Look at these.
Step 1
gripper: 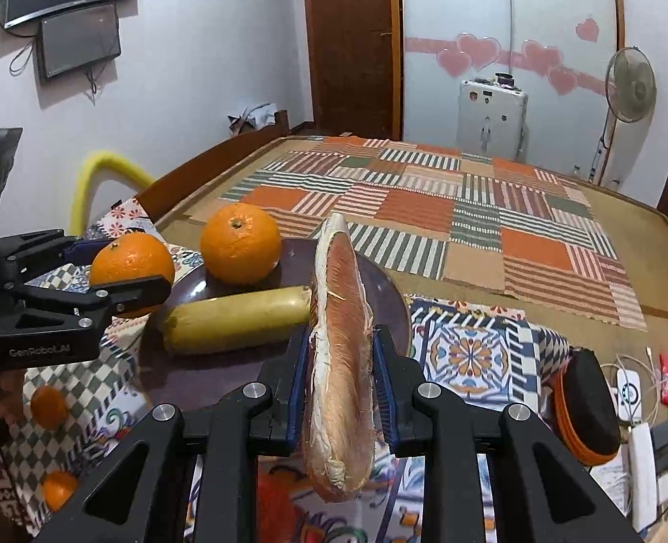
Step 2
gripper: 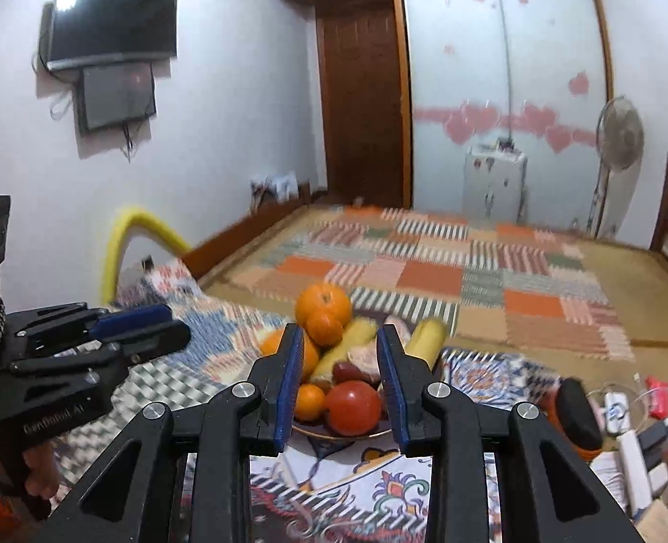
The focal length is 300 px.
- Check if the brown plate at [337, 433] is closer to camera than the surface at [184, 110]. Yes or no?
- Yes
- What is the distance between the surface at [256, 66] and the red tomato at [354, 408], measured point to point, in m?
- About 2.310 meters
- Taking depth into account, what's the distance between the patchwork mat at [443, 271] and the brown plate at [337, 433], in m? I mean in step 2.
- About 0.732 meters
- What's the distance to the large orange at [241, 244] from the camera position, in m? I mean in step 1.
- About 0.212 meters
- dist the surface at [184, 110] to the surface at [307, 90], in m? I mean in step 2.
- About 1.527 meters
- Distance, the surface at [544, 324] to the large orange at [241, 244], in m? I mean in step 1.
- About 0.487 meters
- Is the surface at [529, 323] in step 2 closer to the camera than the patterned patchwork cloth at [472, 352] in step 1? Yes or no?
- No
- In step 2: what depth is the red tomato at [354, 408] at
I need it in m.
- About 0.217 meters
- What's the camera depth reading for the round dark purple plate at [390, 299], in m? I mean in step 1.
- About 0.208 meters
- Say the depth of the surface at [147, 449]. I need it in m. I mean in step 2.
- About 0.052 meters
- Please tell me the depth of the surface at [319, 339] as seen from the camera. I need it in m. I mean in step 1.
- About 0.093 meters
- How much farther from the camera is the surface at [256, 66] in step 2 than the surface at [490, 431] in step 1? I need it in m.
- 1.705 meters
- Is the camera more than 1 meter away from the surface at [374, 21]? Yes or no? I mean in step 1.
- Yes
